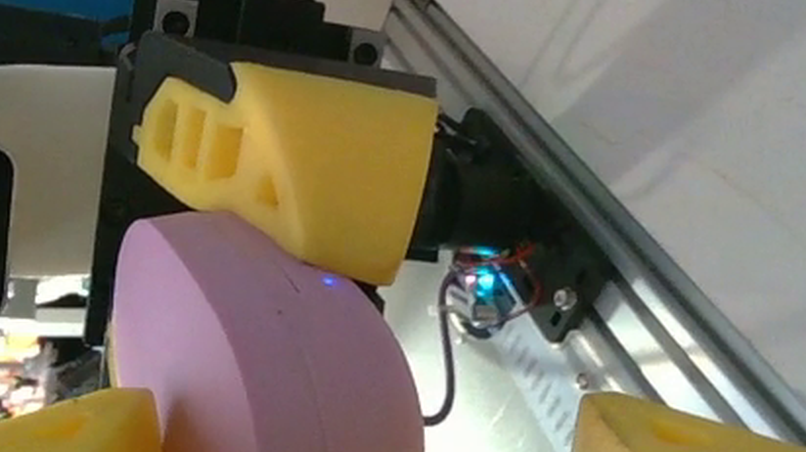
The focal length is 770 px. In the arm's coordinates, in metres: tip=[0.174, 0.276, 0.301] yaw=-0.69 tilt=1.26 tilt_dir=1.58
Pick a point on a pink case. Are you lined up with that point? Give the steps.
Pink case: at (274, 372)
Spot straight below the gripper: (367, 423)
Error right in the image ≈ 0.004 m
Error up in the image ≈ 0.005 m
Image right, in the arm's axes = (cos(yaw), sin(yaw)) = (cos(-0.69), sin(-0.69)) = (0.771, -0.637)
Image up, in the arm's axes = (-sin(yaw), cos(yaw)) = (0.637, 0.771)
Move = error right × image right + error up × image up = 0.004 × (0.771, -0.637) + 0.005 × (0.637, 0.771) = (0.006, 0.001) m
Target = tip + move = (0.174, 0.276) + (0.006, 0.001) = (0.180, 0.277) m
Distance to move = √(0.006² + 0.001²) = 0.006 m
Lined up (within 0.02 m)? 0.006 < 0.02, so yes
